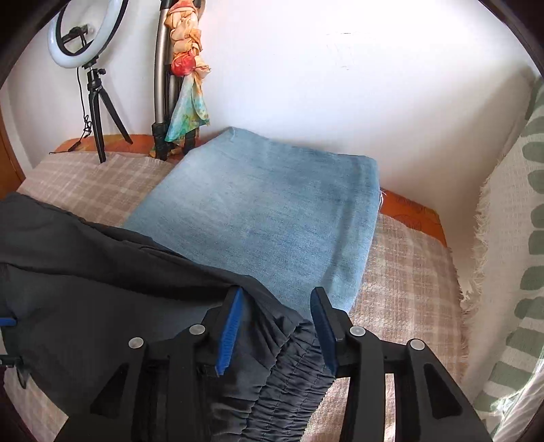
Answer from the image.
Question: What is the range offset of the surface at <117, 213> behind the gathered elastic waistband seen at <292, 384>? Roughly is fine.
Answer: 5 inches

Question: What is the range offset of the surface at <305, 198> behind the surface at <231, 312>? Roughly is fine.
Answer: 5 inches

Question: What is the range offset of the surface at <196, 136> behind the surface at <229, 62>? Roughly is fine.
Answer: 3 inches

